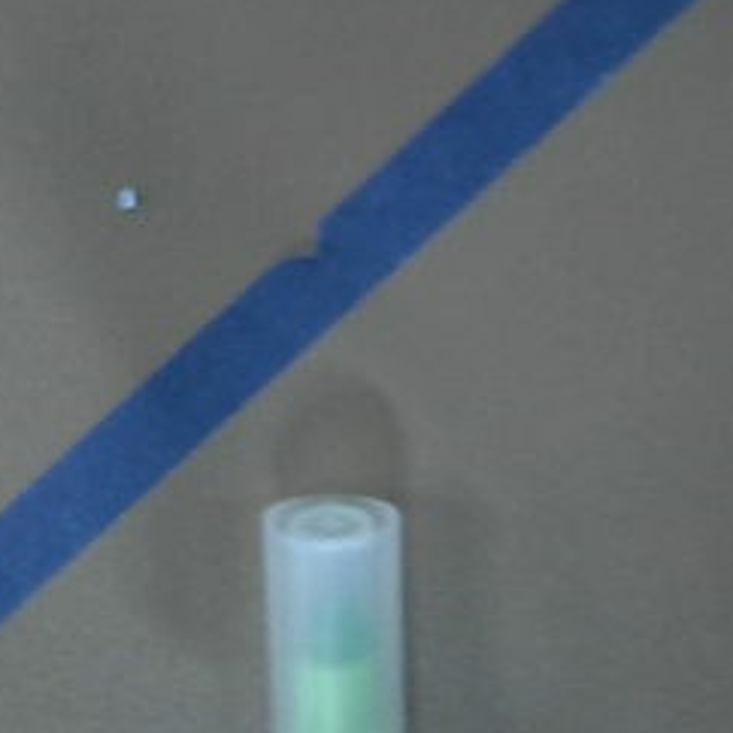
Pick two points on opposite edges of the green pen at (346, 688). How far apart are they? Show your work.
Actual size ≈ 1.5 cm
Edges: (272, 691), (405, 687)
Size in the image = √((405 − 272)² + (691 − 687)²) = 133 px
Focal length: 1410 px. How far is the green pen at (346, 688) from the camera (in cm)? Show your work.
Depth = focal length × actual size ÷ size in the image = 1410 × 1.5 ÷ 133 = 15.9 cm
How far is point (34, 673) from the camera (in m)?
0.17
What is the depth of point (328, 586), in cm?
15.6
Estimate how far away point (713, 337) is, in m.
0.16
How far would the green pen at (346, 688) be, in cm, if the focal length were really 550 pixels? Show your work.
Depth = focal length × actual size ÷ size in the image = 550 × 1.5 ÷ 133 = 6.2 cm
